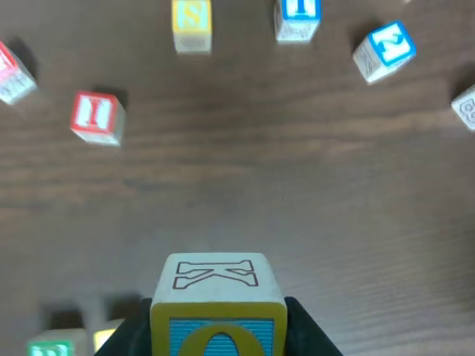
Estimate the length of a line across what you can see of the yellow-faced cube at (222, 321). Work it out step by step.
Physical size ≈ 2.8 cm
Opposite edges: (151, 321), (286, 321)
Size in the image = 286 − 151 = 135 px
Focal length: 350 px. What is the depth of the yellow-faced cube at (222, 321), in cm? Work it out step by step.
Depth = focal length × physical size / size in the image = 350 × 2.8 / 135 = 7.3 cm
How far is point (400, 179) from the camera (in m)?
0.29
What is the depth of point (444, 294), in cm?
28.0
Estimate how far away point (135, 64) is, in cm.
29.5
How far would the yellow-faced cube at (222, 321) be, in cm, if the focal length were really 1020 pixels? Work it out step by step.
Depth = focal length × physical size / size in the image = 1020 × 2.8 / 135 = 21.2 cm
